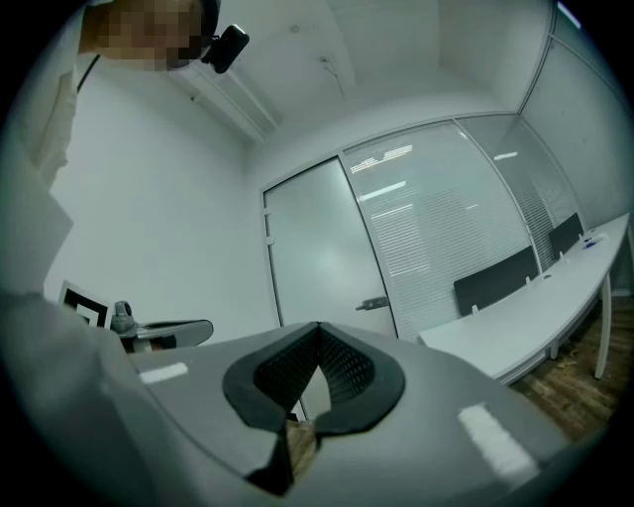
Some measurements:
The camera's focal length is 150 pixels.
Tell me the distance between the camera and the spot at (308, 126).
~1464 millimetres.

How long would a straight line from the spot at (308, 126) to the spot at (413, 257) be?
~1775 millimetres.

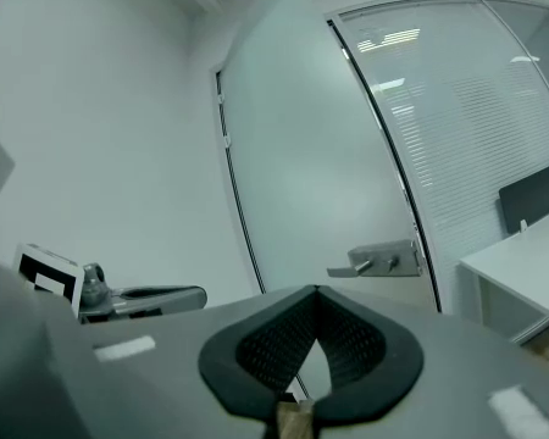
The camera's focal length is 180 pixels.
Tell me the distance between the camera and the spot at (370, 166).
~730 millimetres.

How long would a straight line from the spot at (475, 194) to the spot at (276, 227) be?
~985 millimetres.

